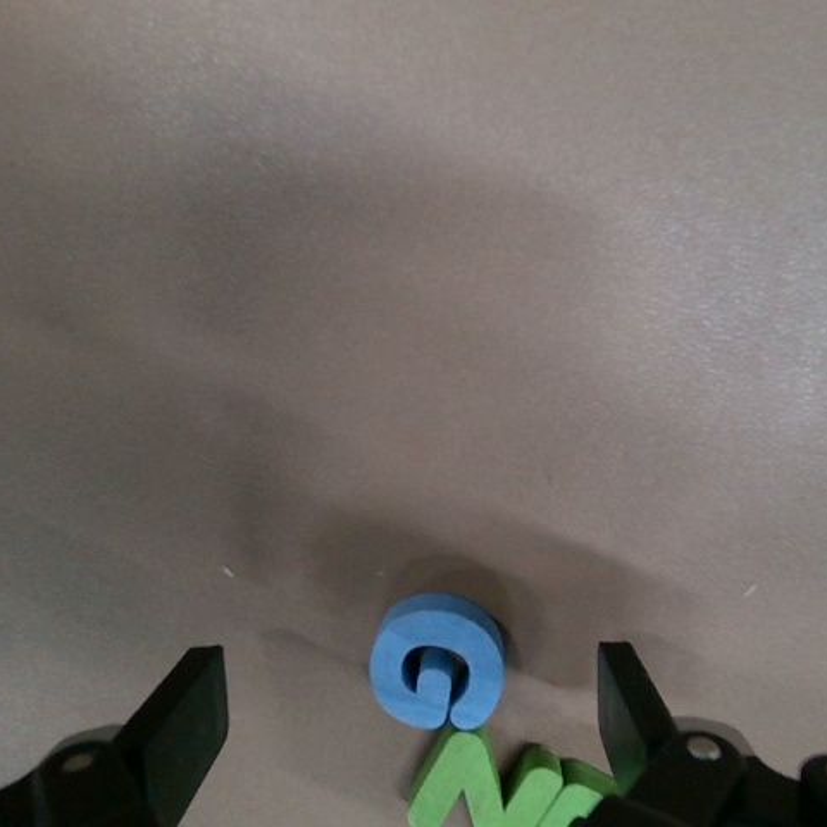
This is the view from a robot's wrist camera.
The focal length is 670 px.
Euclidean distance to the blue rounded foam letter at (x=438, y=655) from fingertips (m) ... 0.011
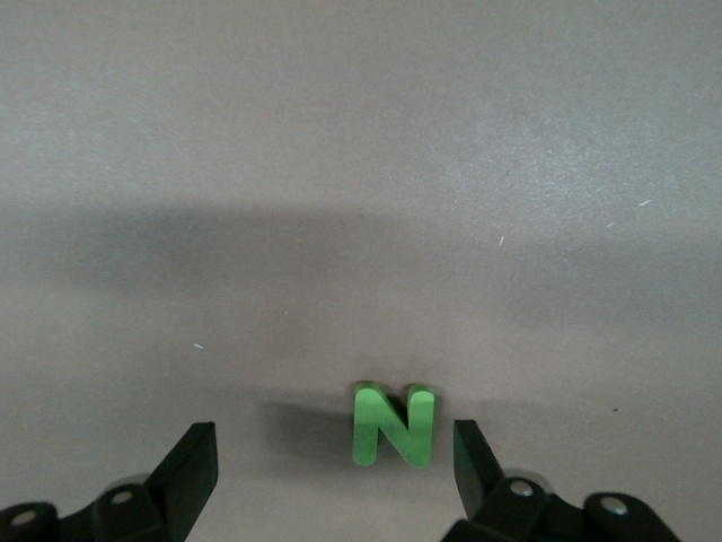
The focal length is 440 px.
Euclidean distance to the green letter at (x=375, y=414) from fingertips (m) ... 0.016
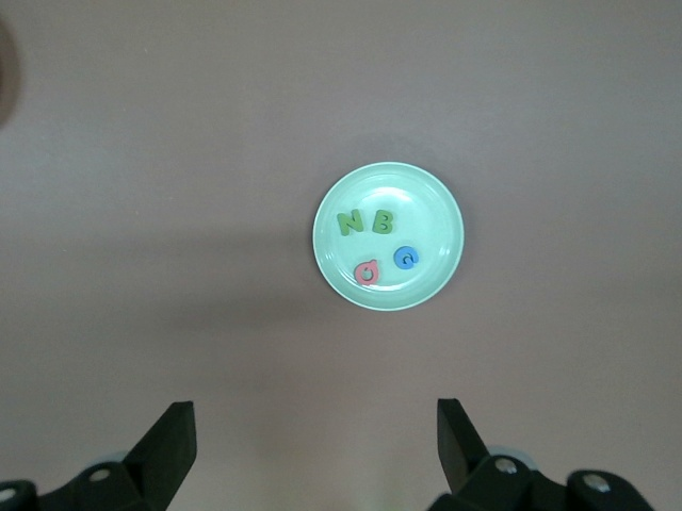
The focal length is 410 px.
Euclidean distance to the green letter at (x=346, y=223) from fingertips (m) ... 0.410
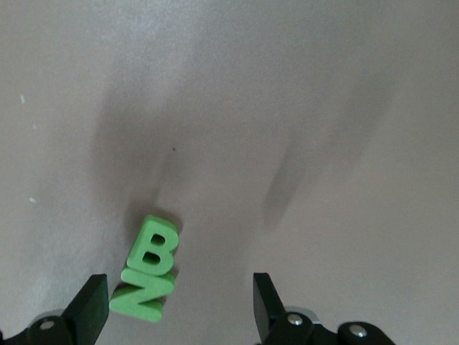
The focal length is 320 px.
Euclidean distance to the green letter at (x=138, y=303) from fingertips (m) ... 0.037
